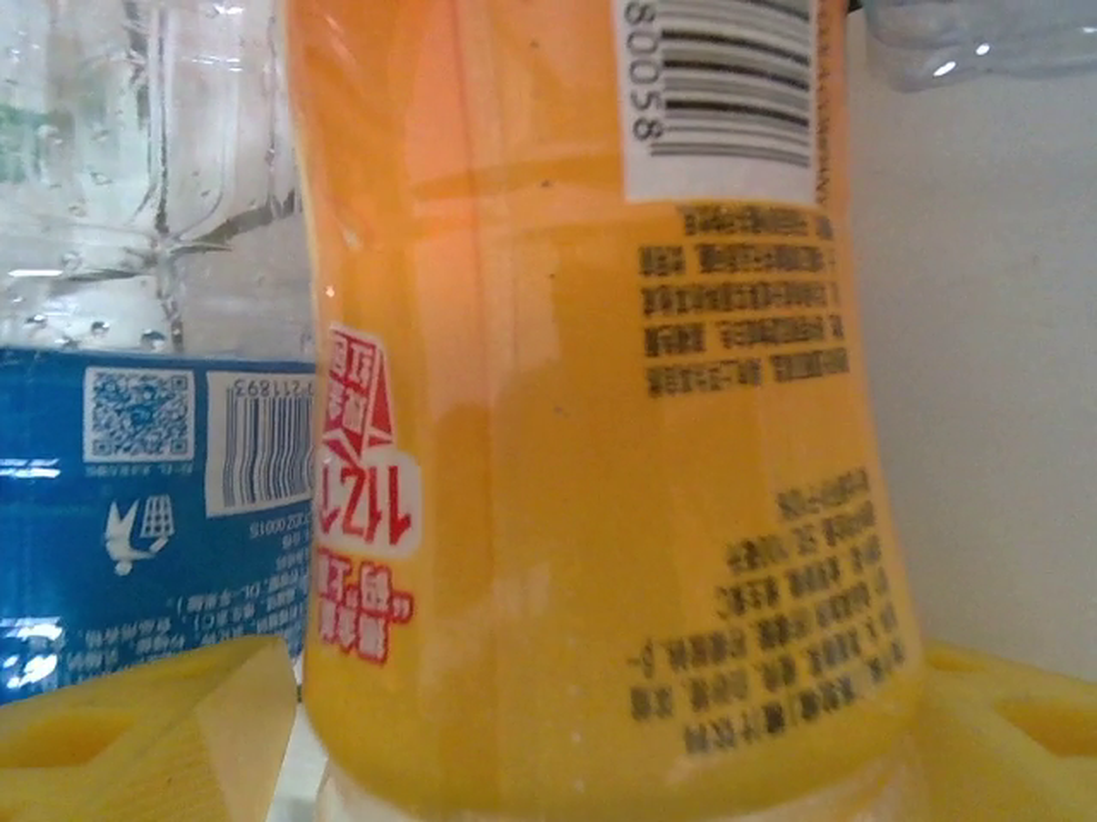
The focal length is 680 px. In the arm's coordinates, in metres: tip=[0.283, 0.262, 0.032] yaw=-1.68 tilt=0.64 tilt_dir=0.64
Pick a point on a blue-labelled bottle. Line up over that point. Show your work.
Blue-labelled bottle: at (155, 497)
Spot straight below the gripper: (563, 667)
Gap right in the picture ≈ -0.039 m
Gap up in the picture ≈ 0.026 m
Picture right, in the arm's axes = (cos(yaw), sin(yaw)) = (cos(-1.68), sin(-1.68)) = (-0.109, -0.994)
Picture up, in the arm's axes = (-sin(yaw), cos(yaw)) = (0.994, -0.109)
Move = gap right × picture right + gap up × picture up = -0.039 × (-0.109, -0.994) + 0.026 × (0.994, -0.109) = (0.030, 0.036) m
Target = tip + move = (0.283, 0.262) + (0.030, 0.036) = (0.313, 0.298) m
Distance to move = √(0.030² + 0.036²) = 0.047 m
Lined up already (within 0.02 m)? 0.047 ≥ 0.02, so no
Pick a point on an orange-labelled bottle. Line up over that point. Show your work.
Orange-labelled bottle: at (583, 428)
Spot straight below the gripper: (563, 667)
Gap right in the picture ≈ 0.020 m
Gap up in the picture ≈ 0.034 m
Picture right, in the arm's axes = (cos(yaw), sin(yaw)) = (cos(-1.68), sin(-1.68)) = (-0.109, -0.994)
Picture up, in the arm's axes = (-sin(yaw), cos(yaw)) = (0.994, -0.109)
Move = gap right × picture right + gap up × picture up = 0.020 × (-0.109, -0.994) + 0.034 × (0.994, -0.109) = (0.032, -0.024) m
Target = tip + move = (0.283, 0.262) + (0.032, -0.024) = (0.315, 0.238) m
Distance to move = √(0.032² + (-0.024)²) = 0.040 m
Lined up already (within 0.02 m)? 0.040 ≥ 0.02, so no
